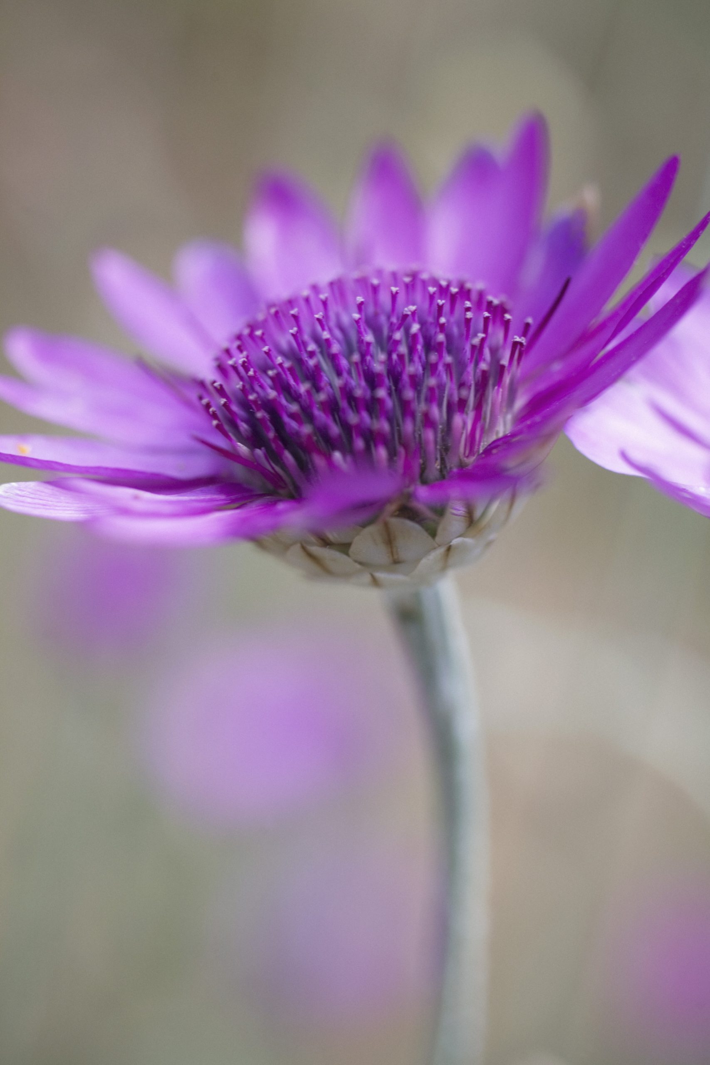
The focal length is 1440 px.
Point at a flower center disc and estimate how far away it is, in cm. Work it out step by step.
Pixel: (365, 379)
Edge pixels: (209, 411), (522, 350)
Span in the image = sqrt((522 - 209)^2 + (411 - 350)^2) = 319 px
Actual span: about 1.8 cm
Depth = focal length * actual span / span in the image = 1440 * 1.8 / 319 = 8.1 cm
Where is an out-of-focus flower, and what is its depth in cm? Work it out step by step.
Pixel: (271, 724)
Edge pixels: (148, 763), (404, 684)
Span in the image = sqrt((404 - 148)^2 + (763 - 684)^2) = 268 px
Actual span: about 3.1 cm
Depth = focal length * actual span / span in the image = 1440 * 3.1 / 268 = 16.7 cm
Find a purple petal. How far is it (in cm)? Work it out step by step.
Pixel: (604, 267)
Edge pixels: (530, 367), (677, 159)
Span in the image = sqrt((677 - 530)^2 + (367 - 159)^2) = 255 px
Actual span: about 1.4 cm
Depth = focal length * actual span / span in the image = 1440 * 1.4 / 255 = 7.9 cm
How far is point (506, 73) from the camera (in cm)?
13.3
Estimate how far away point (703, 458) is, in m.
0.082
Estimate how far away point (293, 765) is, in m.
0.165
